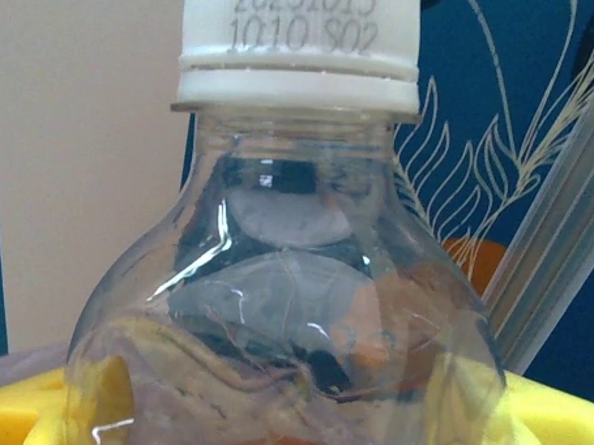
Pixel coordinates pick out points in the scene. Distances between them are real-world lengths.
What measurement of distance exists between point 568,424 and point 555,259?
34.5 cm

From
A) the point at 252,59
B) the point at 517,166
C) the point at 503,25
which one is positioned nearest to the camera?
the point at 252,59

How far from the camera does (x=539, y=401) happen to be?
0.252 feet

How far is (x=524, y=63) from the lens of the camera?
0.321 m

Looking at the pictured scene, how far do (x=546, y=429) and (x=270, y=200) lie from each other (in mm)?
51

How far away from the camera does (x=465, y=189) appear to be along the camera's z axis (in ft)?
1.213

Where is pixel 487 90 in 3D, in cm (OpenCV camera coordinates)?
(12.1, -8.4, 32.9)

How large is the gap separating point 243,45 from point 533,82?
30.2 centimetres

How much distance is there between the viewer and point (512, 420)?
71 mm

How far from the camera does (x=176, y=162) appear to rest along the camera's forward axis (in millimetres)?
335

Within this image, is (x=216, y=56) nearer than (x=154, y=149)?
Yes

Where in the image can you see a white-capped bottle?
(294,282)

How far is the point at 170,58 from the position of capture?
0.297 m

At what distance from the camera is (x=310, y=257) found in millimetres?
78

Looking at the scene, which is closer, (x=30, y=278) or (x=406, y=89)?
(x=406, y=89)

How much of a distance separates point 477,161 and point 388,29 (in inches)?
11.68

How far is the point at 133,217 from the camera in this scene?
0.355 meters

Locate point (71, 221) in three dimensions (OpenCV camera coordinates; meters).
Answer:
(-0.159, -0.001, 0.352)
